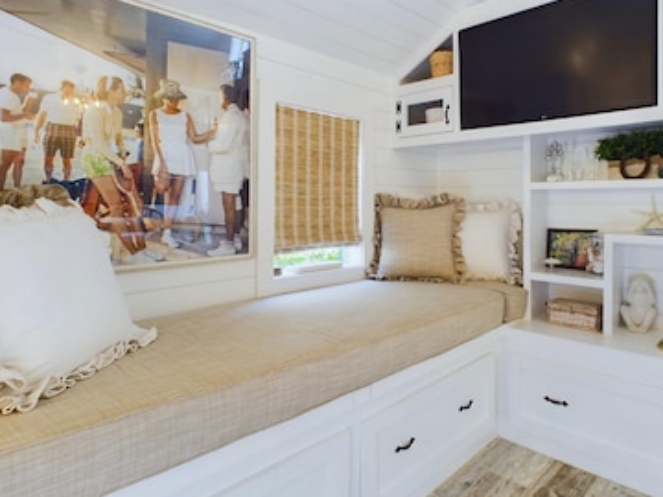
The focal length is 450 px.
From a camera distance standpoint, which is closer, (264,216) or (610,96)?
(610,96)

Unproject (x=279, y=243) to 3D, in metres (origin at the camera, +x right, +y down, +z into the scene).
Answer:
(-0.25, -0.03, 2.36)

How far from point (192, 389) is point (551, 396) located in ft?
5.38

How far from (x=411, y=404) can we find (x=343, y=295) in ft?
2.19

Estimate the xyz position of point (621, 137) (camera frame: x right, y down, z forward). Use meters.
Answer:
(1.43, -0.55, 1.98)

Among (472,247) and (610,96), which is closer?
(610,96)

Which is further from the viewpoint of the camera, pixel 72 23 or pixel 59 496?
pixel 72 23

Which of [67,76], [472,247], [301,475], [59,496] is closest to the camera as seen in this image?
[59,496]

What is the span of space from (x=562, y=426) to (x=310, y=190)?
5.60 ft

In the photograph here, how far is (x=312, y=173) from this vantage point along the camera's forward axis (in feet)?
8.11

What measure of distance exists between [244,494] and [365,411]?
46 centimetres

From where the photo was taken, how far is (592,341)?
1.92m

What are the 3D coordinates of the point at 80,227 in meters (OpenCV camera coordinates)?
(-0.72, -0.07, 1.43)

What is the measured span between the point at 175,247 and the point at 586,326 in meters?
1.94

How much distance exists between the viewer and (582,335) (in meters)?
2.00

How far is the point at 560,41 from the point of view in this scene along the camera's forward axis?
1.93 m

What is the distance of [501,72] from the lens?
2178 mm

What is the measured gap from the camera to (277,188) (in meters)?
2.33

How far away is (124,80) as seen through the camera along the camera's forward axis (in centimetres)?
182

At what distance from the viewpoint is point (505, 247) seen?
2.41 m

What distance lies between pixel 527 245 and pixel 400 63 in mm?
1361

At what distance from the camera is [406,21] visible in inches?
91.7

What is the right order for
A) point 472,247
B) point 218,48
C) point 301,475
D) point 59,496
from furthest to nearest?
point 472,247 > point 218,48 > point 301,475 > point 59,496
